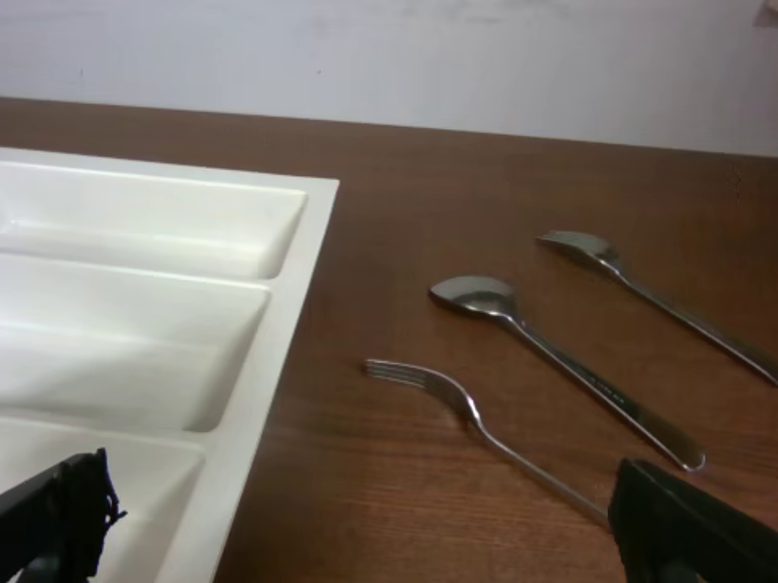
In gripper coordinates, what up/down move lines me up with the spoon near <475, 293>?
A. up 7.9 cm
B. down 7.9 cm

B. down 7.9 cm

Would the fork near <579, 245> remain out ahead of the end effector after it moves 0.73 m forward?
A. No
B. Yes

A. No

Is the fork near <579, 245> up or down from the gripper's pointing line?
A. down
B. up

A. down

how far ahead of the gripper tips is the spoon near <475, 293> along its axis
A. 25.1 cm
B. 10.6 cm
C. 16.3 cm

A. 25.1 cm

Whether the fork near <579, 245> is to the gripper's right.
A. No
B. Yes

B. Yes

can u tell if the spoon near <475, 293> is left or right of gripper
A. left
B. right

B. right

